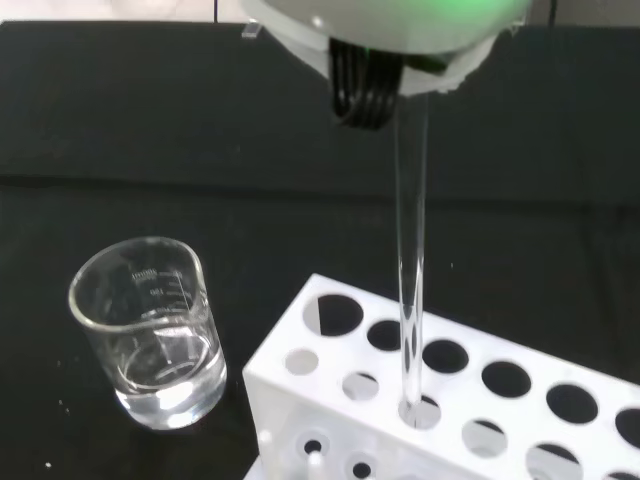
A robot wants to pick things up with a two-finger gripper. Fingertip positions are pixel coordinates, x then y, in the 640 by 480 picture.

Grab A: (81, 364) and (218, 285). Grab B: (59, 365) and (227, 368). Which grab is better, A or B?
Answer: A

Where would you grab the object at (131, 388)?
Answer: [[65, 349], [226, 287]]

